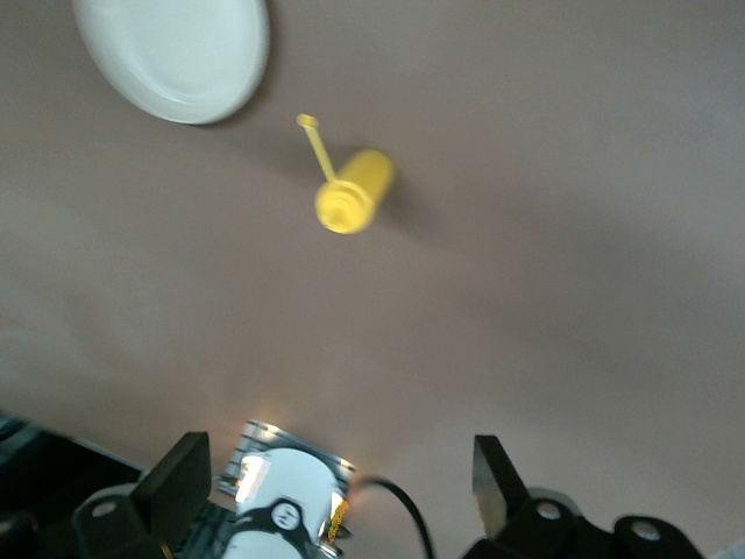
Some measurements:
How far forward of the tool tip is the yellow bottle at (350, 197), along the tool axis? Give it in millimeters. approximately 231 millimeters
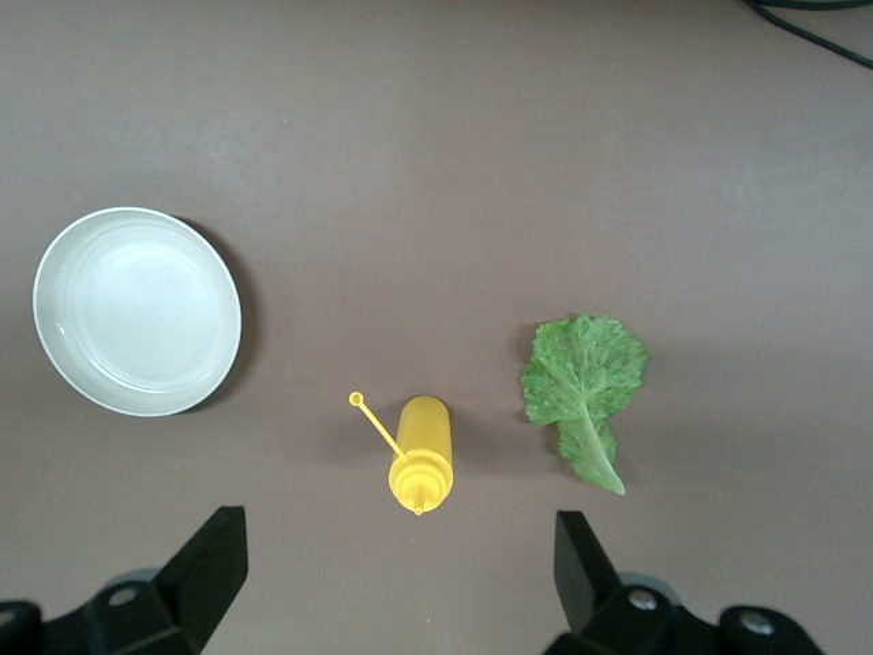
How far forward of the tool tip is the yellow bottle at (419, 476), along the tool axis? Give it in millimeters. approximately 207 millimeters
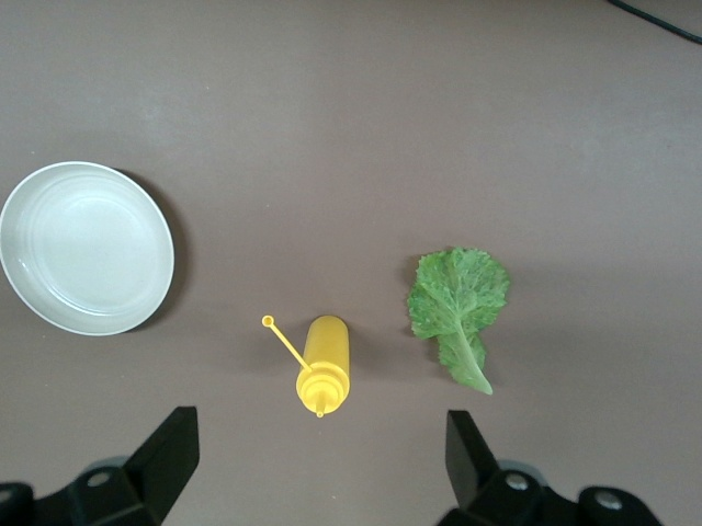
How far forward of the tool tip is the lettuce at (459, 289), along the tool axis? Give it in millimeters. approximately 319 millimeters
